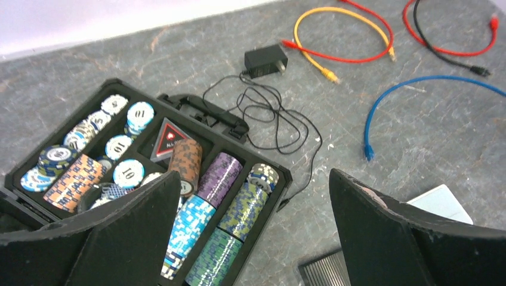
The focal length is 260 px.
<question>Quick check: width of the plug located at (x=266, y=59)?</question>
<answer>2.0in</answer>
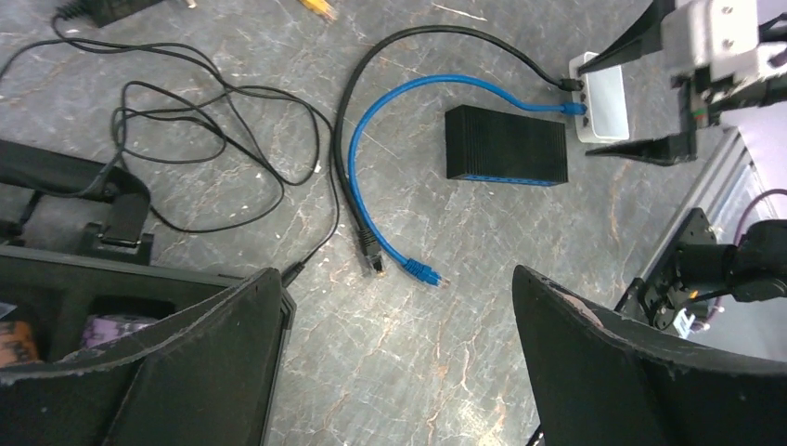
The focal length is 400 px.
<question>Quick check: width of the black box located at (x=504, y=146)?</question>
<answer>2.7in</answer>
